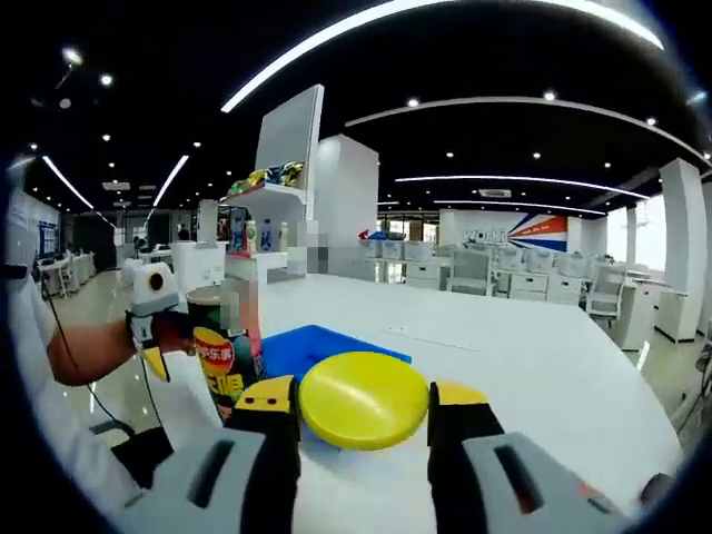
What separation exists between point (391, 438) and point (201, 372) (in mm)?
444

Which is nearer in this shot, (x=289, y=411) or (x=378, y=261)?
(x=289, y=411)

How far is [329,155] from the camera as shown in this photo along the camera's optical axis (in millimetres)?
3072

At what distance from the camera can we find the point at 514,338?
0.54 metres

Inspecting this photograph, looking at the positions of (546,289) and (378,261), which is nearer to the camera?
(546,289)

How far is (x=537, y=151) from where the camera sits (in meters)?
2.92

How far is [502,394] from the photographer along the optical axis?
0.32 meters

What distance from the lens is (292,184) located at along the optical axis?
4.301 feet

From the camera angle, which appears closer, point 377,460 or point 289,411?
point 289,411

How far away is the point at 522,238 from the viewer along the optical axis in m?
5.46

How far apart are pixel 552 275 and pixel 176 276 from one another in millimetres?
2999

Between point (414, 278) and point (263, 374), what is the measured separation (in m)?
2.56

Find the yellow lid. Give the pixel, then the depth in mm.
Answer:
(363, 399), 96 mm

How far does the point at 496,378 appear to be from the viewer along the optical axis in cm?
36.9

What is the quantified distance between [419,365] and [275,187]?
1125 mm

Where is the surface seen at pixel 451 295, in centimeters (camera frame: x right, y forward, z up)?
(39.5, 106.4, -13.2)

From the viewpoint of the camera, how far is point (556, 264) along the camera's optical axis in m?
1.84

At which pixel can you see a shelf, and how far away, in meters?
(267, 223), 1.469 meters

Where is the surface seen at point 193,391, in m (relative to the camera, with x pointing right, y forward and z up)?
(-0.301, 0.276, -0.212)
